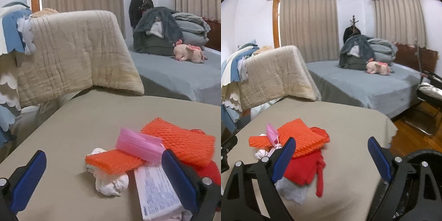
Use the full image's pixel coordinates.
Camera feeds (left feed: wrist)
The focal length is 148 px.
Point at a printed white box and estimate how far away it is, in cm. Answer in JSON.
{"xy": [157, 195], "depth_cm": 16.4}
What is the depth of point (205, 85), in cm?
69.1
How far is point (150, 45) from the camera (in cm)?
135.0
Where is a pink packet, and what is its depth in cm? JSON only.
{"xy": [140, 144], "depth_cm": 21.8}
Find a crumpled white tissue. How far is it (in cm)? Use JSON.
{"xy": [111, 183], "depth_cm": 20.4}
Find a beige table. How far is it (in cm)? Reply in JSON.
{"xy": [65, 128], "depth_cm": 37.8}
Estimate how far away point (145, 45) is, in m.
1.38
